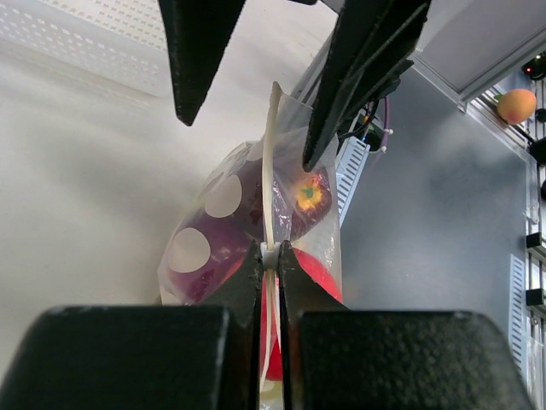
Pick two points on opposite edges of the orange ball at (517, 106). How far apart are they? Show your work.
Actual size ~ 7.5 cm
Opposite edges: (509, 91), (524, 120)
Size in the image = sqrt((524 - 509)**2 + (120 - 91)**2) = 33 px
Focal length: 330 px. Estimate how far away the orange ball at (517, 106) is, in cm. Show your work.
Distance = focal length * actual size / size in the image = 330 * 7.5 / 33 = 75.0 cm
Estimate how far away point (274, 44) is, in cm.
54.8
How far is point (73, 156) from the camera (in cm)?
34.9
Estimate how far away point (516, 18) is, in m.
0.60
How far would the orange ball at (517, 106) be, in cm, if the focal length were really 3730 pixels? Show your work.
Distance = focal length * actual size / size in the image = 3730 * 7.5 / 33 = 847.7 cm
